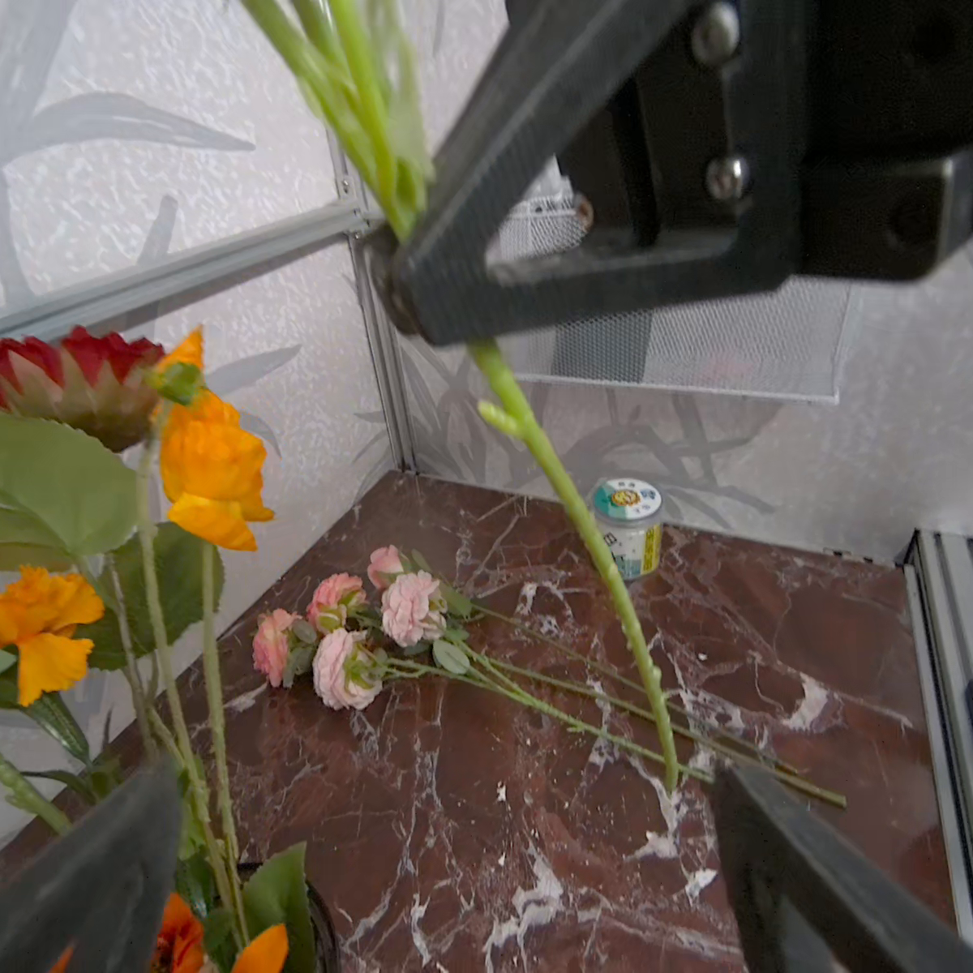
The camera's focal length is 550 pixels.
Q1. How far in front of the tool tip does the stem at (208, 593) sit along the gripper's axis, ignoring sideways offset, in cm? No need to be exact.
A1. 14cm.

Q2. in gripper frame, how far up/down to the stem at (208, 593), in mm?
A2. 66mm down.

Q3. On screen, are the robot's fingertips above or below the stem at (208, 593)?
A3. Below.

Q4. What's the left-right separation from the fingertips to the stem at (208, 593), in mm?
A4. 108mm to the left.

